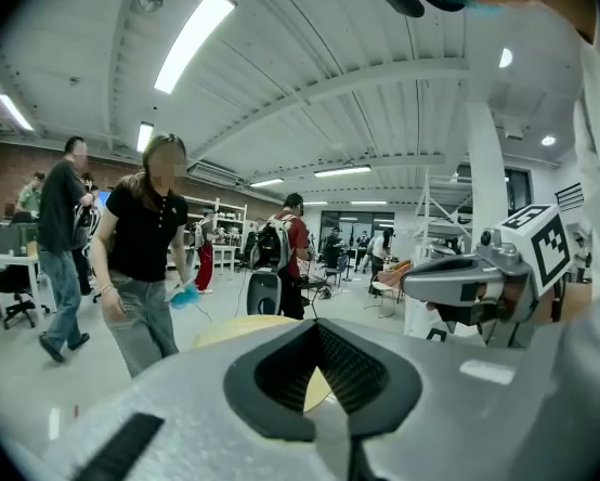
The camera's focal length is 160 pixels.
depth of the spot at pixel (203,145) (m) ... 3.19
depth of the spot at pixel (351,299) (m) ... 3.34
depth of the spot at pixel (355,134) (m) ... 2.44
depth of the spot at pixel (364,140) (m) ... 2.55
